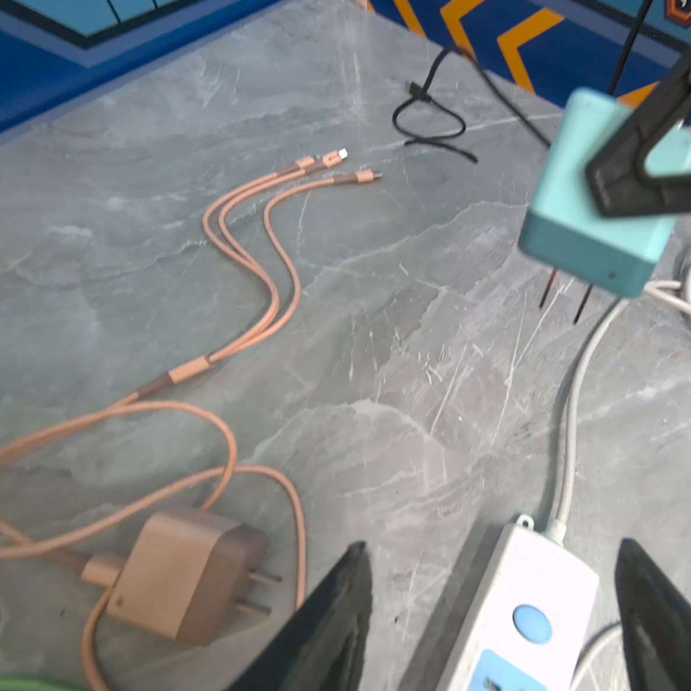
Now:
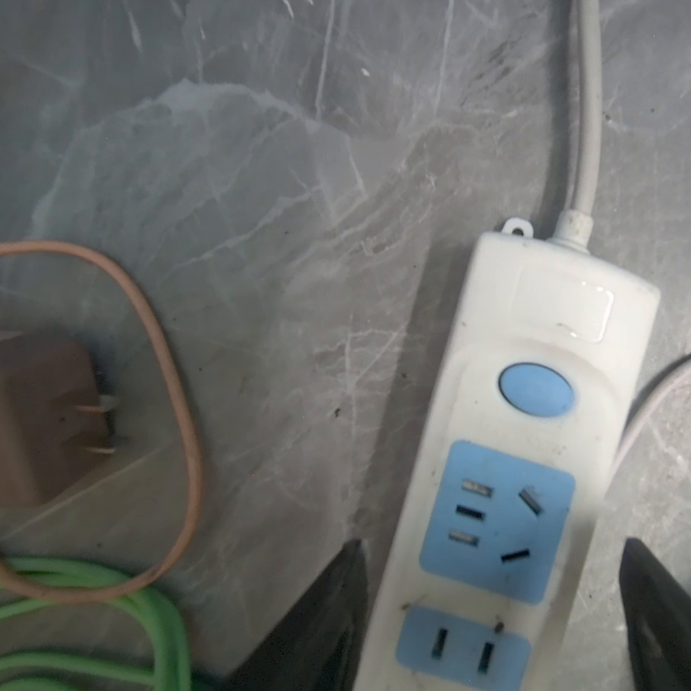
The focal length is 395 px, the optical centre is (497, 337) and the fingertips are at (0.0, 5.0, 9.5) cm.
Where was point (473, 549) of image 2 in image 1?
out of view
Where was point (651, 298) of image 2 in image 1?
[594, 579]
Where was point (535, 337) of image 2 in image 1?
[534, 591]
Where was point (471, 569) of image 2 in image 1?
out of view
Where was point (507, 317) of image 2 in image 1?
[520, 575]
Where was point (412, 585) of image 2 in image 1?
out of view
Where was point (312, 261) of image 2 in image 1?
[407, 512]
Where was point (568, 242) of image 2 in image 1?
[553, 537]
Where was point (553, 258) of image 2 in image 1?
[548, 546]
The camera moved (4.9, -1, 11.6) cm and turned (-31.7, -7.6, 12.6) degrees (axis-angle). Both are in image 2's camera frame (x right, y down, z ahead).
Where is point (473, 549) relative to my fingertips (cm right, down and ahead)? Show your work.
Match in image 1: out of view, so can't triangulate
Depth by eye ≈ 10.3 cm
Right of the camera ≈ -0.6 cm
Down from the camera ≈ 5.2 cm
From the fingertips = (right, down, depth) − fingertips = (-0.6, 5.2, 10.3) − (0.0, 5.0, 9.5) = (-0.6, 0.2, 0.8) cm
Would closing now pinch that exact spot? maybe
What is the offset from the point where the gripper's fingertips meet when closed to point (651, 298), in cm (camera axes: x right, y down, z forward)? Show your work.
Match in image 1: (594, 579)
Lens distortion: small, but non-square pixels can throw off triangulation
Depth by eye ≈ 10.4 cm
Right of the camera = (x − centre x) × depth / focal length = (651 − 497) × 10.4 / 395 = 4.1 cm
Down from the camera = (y − centre y) × depth / focal length = (298 − 337) × 10.4 / 395 = -1.0 cm
From the fingertips = (right, down, depth) − fingertips = (4.1, -1.0, 10.4) − (0.0, 5.0, 9.5) = (4.1, -6.0, 0.9) cm
Would closing now pinch that exact spot? no
